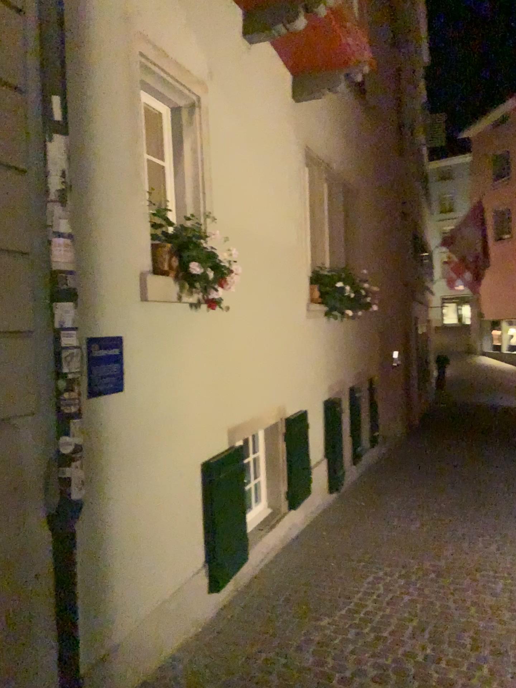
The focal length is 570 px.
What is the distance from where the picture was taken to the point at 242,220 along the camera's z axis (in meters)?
4.33

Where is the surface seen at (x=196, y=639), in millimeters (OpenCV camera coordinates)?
(-349, 1747, 3312)

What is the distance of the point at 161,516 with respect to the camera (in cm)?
311

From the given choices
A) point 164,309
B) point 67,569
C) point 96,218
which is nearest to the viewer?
point 67,569

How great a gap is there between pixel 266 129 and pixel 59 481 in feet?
11.5

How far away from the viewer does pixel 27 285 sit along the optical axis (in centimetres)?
223

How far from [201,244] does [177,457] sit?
48.0 inches

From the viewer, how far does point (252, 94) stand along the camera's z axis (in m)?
4.53

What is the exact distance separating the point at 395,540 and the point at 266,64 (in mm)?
4168

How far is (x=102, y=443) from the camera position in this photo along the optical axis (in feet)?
8.75

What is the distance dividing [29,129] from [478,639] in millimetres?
3498

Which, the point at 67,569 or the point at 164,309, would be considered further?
the point at 164,309

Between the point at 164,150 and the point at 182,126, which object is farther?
the point at 182,126

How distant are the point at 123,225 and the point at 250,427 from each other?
2.11m

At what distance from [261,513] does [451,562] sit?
5.04ft

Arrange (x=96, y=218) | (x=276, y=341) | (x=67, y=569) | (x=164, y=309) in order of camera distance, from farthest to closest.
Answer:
(x=276, y=341) > (x=164, y=309) > (x=96, y=218) > (x=67, y=569)

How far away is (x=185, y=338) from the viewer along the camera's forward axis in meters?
3.41

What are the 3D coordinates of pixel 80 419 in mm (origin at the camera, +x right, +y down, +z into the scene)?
(-750, 352, 2445)

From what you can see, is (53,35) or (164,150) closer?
(53,35)

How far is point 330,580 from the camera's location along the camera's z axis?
413cm

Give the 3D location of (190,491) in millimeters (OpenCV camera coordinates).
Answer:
(-396, 931, 3445)

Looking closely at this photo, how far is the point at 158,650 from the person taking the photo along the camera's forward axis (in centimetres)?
303

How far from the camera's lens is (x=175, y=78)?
340 centimetres
